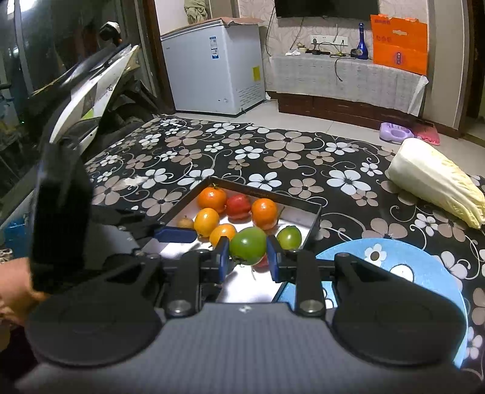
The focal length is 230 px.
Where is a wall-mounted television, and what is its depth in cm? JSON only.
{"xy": [361, 10], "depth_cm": 123.1}
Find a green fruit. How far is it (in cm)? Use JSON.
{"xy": [248, 244], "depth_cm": 13.9}
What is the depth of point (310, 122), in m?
1.679
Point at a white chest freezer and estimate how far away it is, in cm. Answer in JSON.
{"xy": [212, 60], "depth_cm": 166.7}
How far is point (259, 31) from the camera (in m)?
1.864
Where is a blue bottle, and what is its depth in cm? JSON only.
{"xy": [362, 54], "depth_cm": 138.8}
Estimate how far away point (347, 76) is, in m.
1.373
